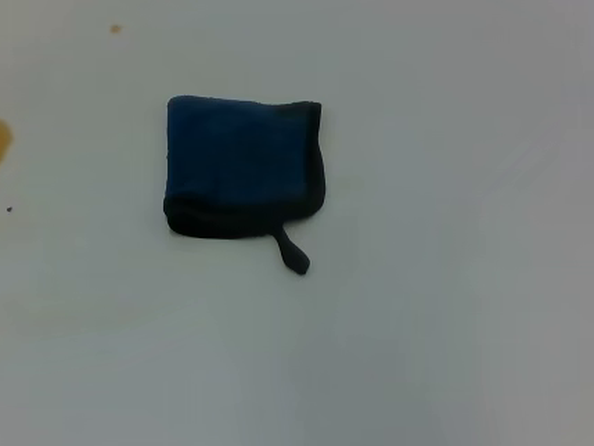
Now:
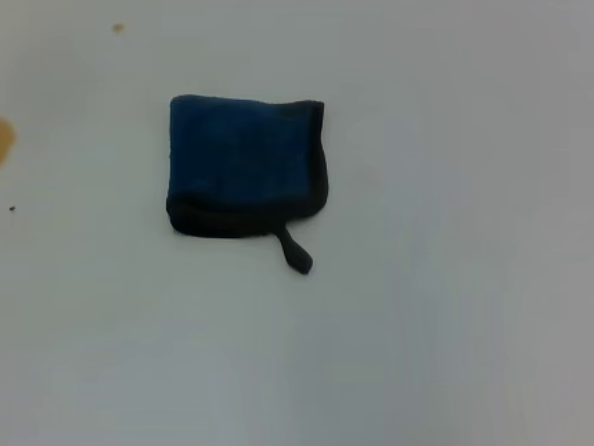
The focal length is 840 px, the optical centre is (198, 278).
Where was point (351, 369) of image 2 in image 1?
[348, 369]
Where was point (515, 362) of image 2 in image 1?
[512, 362]
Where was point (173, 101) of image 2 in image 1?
[170, 102]
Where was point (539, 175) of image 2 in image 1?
[535, 176]
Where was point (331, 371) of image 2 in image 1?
[329, 372]
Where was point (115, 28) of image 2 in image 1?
[112, 29]
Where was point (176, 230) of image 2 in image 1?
[173, 231]
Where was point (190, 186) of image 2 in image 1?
[187, 186]
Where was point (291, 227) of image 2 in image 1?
[288, 228]
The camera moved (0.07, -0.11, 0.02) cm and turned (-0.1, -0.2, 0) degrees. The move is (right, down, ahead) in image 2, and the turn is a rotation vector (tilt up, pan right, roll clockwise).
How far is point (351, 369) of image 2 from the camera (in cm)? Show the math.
Match in image 1: (348, 369)
Lens distortion: small
With the camera's turn undone = (348, 369) rotated by (0.1, 0.2, 0) degrees = (351, 368)
Parallax in y = 368 - 369 = -1 px, too small to triangulate
Depth: about 51.6 cm
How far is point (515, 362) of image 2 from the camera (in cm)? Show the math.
Match in image 1: (512, 362)
Lens distortion: small
With the camera's turn undone = (512, 362) rotated by (0.1, 0.2, 0) degrees = (515, 361)
Parallax in y = 361 - 362 = -1 px, too small to triangulate
Depth: about 51.4 cm
